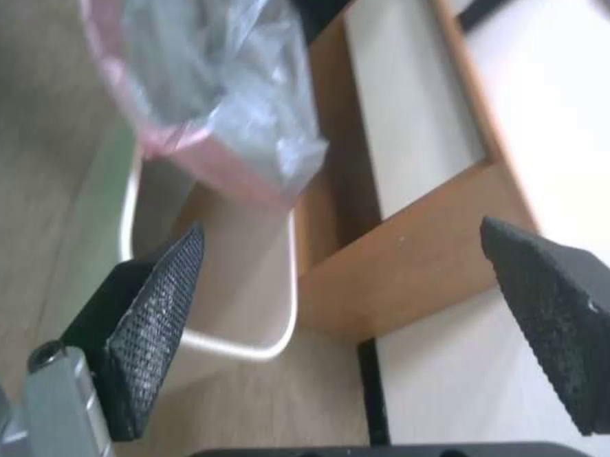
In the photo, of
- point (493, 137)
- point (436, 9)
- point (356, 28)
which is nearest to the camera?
point (493, 137)

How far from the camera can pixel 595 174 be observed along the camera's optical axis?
58.7 centimetres

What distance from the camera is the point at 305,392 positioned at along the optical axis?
0.683 metres

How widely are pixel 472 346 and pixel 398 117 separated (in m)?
0.409

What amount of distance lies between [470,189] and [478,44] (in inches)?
21.49

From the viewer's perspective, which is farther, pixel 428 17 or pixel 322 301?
pixel 322 301

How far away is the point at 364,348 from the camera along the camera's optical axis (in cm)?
84.2

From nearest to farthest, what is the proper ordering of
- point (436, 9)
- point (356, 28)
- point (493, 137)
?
point (493, 137)
point (436, 9)
point (356, 28)

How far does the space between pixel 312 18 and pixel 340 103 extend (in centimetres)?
15.9

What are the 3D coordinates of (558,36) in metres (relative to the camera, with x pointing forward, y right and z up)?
(0.680, 0.539, 0.306)

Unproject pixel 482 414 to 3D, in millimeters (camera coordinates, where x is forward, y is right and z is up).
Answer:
(642, 348, -273)

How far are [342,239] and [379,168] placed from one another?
30.7cm

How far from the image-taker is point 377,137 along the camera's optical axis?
0.528 m

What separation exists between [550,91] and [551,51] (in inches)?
2.81

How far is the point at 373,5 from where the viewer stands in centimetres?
61.4

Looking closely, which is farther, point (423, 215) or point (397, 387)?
point (397, 387)

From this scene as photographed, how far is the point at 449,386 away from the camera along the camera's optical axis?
0.696m

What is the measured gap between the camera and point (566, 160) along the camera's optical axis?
62.5 centimetres

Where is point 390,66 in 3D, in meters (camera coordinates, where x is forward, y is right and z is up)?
(0.546, 0.143, 0.203)

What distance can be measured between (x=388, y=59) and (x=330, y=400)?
1.747 feet

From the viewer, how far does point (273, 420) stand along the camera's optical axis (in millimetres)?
607

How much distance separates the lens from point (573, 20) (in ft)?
2.185
